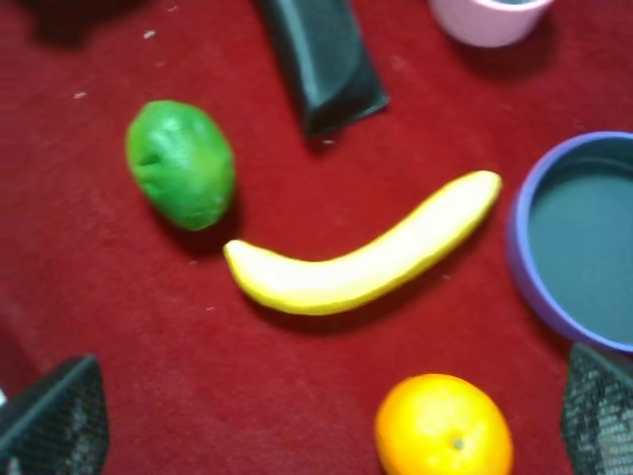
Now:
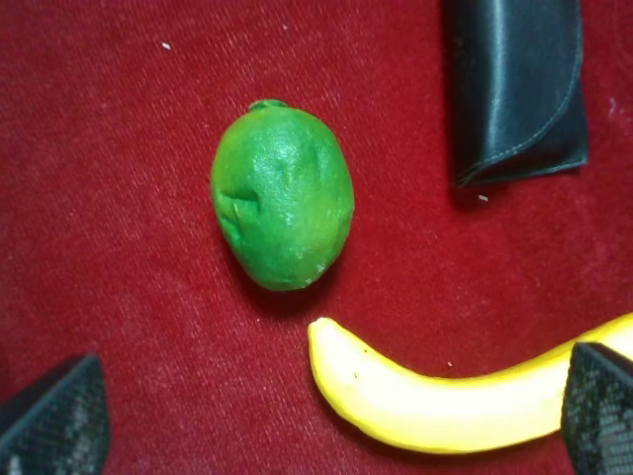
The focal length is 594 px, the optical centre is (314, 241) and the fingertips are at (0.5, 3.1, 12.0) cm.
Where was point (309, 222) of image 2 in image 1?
[198, 165]
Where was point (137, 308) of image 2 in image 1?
[103, 276]
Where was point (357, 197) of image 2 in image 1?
[241, 163]
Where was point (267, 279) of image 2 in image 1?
[183, 216]
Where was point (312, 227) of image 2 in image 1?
[201, 168]
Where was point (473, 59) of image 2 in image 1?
[285, 46]
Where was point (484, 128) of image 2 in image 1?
[303, 86]
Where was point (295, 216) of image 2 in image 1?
[187, 162]
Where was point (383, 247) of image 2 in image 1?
[270, 192]
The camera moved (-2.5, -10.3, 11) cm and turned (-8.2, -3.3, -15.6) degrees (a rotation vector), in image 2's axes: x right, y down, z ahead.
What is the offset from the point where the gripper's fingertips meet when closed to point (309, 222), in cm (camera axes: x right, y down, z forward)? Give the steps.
In image 1: (198, 165)
Lens distortion: small
With the camera's turn undone = (198, 165) rotated by (8.2, 3.3, 15.6) degrees = (267, 54)
Disparity in y = 54 - 222 = -168 px
Pixels from centre = 54 - 241 = -187 px
Depth = (focal length * move down - pixels from centre * move ahead) / disparity = (594 * (-10.3) - (-187) * 11) / (-168) = (-6118.2 - (-2057)) / (-168) = -4061.2 / (-168) = 24.2 cm
Right of the camera = (x - centre x) * depth / focal length = (309 - 314) * 24.2 / 594 = -0.2 cm
Down from the camera = (y - centre y) * depth / focal length = (222 - 241) * 24.2 / 594 = -0.8 cm
From the fingertips = (right, down, depth) - fingertips = (-0.2, -0.8, 24.2) - (0.5, 3.1, 12.0) = (-0.7, -3.9, 12.2) cm
Between the fingers? no
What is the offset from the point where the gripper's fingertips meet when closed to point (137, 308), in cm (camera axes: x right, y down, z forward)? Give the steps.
In image 1: (103, 276)
Lens distortion: small
With the camera's turn undone = (103, 276) rotated by (8.2, 3.3, 15.6) degrees = (149, 139)
Disparity in y = 139 - 308 = -169 px
Pixels from centre = 139 - 241 = -102 px
Depth = (focal length * move down - pixels from centre * move ahead) / disparity = (594 * (-10.3) - (-102) * 11) / (-169) = (-6118.2 - (-1122)) / (-169) = -4996.2 / (-169) = 29.6 cm
Right of the camera = (x - centre x) * depth / focal length = (137 - 314) * 29.6 / 594 = -8.8 cm
Down from the camera = (y - centre y) * depth / focal length = (308 - 241) * 29.6 / 594 = 3.3 cm
From the fingertips = (right, down, depth) - fingertips = (-8.8, 3.3, 29.6) - (0.5, 3.1, 12.0) = (-9.3, 0.2, 17.6) cm
Between the fingers? no
